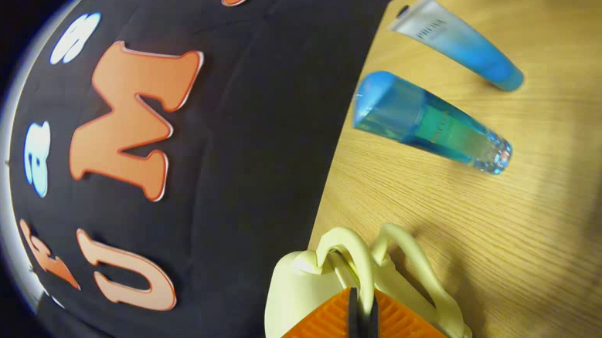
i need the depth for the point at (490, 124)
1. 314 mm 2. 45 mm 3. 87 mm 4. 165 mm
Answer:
4. 165 mm
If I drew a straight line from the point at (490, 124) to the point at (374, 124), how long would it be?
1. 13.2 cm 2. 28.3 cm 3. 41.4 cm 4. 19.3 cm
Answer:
1. 13.2 cm
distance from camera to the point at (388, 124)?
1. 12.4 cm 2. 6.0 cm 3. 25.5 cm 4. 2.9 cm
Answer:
1. 12.4 cm
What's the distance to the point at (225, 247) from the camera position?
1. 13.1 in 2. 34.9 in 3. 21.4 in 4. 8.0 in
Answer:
3. 21.4 in
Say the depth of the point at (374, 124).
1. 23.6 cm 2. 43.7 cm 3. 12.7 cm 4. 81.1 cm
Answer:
3. 12.7 cm
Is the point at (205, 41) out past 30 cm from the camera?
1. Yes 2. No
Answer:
1. Yes
